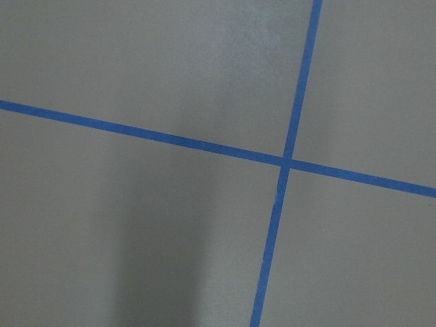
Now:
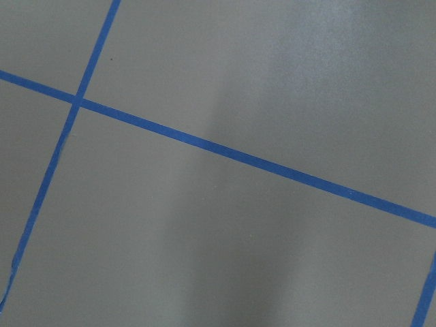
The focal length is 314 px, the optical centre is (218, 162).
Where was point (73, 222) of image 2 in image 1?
out of view
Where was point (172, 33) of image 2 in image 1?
[26, 17]
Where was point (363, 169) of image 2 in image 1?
[212, 123]
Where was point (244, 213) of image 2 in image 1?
[114, 177]
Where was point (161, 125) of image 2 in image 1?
[25, 106]
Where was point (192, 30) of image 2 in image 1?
[46, 13]
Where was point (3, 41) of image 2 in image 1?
out of view
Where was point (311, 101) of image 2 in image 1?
[162, 68]
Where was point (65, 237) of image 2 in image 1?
out of view
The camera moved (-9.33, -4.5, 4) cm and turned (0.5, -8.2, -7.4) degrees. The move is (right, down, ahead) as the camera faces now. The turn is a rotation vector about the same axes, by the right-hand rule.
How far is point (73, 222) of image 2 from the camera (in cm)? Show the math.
Match in image 1: out of view, so can't triangulate
Depth: about 34.9 cm
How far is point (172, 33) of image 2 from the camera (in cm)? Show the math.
Match in image 1: (26, 17)
Lens distortion: small
With the camera's turn undone = (26, 17) rotated by (-0.5, 8.2, 7.4) degrees = (102, 11)
Disparity in x = 102 - 172 = -70 px
Pixels from centre = 102 - 218 = -116 px
Depth = (focal length * move right - pixels from centre * move ahead) / disparity = (314 * (-9.33) - (-116) * 4) / (-70) = (-2929.62 - (-464)) / (-70) = -2465.62 / (-70) = 35.2 cm
